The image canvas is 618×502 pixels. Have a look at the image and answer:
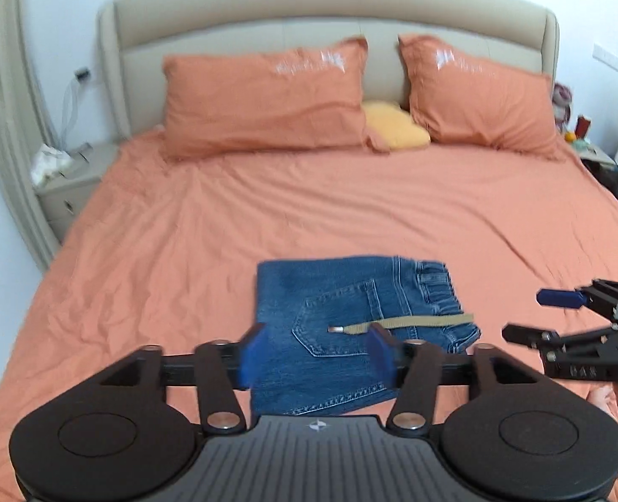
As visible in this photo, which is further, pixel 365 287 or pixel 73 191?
pixel 73 191

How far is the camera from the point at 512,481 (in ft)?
0.114

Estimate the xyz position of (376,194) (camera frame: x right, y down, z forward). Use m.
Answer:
(0.162, -0.137, 0.728)

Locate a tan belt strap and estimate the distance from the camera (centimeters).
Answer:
(400, 324), 42.4 centimeters

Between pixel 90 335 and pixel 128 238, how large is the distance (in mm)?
263

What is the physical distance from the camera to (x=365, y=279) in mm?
495

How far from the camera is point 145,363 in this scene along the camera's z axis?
0.265 feet

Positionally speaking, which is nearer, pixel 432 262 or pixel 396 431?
pixel 396 431

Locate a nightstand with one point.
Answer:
(71, 174)

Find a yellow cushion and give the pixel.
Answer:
(394,126)

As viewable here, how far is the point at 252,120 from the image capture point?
82.8 centimetres

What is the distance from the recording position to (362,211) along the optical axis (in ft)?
2.248

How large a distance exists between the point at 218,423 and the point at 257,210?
664 mm

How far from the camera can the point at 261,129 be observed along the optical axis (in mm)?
837

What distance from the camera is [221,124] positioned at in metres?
0.831

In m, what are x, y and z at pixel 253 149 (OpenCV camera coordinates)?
(-0.166, -0.301, 0.884)

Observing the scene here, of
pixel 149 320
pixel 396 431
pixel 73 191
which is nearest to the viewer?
pixel 396 431

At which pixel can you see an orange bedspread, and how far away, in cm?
(274, 208), 70.0 cm

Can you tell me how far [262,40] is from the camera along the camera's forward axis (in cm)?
88.8

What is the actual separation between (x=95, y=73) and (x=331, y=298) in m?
1.319

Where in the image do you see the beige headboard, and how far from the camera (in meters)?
[316,18], 0.864 meters

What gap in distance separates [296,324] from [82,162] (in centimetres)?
122.2
